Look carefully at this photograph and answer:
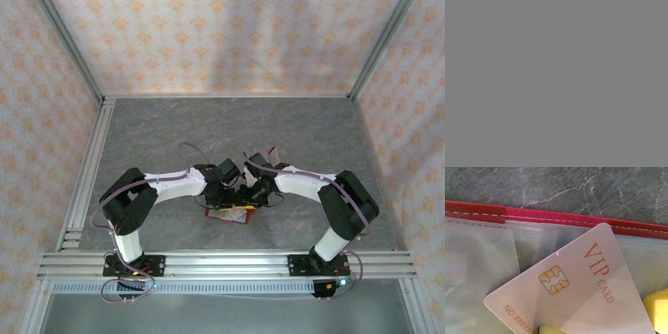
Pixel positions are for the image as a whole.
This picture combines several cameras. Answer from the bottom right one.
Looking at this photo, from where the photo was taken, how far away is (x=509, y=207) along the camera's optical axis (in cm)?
7.4

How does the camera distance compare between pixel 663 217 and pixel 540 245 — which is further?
pixel 663 217

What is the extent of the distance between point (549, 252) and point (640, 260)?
4.6cm

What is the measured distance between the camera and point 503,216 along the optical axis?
73 millimetres

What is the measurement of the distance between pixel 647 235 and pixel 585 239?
36mm

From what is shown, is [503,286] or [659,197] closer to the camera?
[503,286]

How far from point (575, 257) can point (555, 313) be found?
0.027 meters

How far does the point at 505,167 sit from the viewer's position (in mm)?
69

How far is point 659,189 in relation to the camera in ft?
0.317

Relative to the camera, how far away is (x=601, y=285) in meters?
0.093

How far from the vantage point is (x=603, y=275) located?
91 millimetres

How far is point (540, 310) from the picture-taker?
0.287 ft

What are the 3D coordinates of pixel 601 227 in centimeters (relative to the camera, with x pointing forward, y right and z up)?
(8.1, 1.6, 0.9)

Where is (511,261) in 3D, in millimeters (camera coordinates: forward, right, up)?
(80, -17, -4)

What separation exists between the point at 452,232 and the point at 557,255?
0.125 ft

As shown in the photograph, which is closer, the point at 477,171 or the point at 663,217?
the point at 477,171

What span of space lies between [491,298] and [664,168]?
3.47 inches

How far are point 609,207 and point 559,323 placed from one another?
0.055 metres

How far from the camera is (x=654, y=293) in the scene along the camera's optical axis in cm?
11.1

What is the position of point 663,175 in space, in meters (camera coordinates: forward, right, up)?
(0.095, 0.045, 0.031)

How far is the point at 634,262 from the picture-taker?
0.102 m
